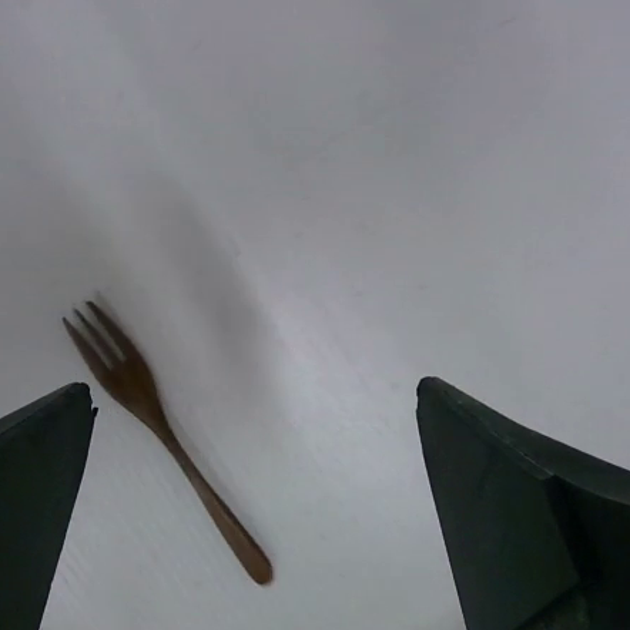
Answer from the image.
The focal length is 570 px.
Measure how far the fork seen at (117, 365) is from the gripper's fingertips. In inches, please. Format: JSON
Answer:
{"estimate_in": 5.8}
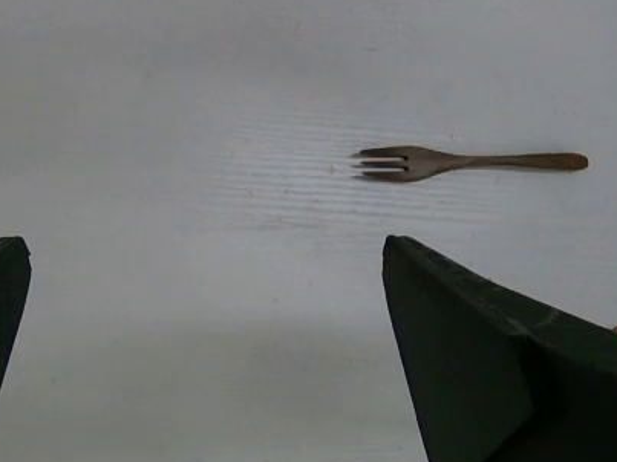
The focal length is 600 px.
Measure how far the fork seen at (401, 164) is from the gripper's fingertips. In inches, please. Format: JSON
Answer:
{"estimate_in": 10.9}
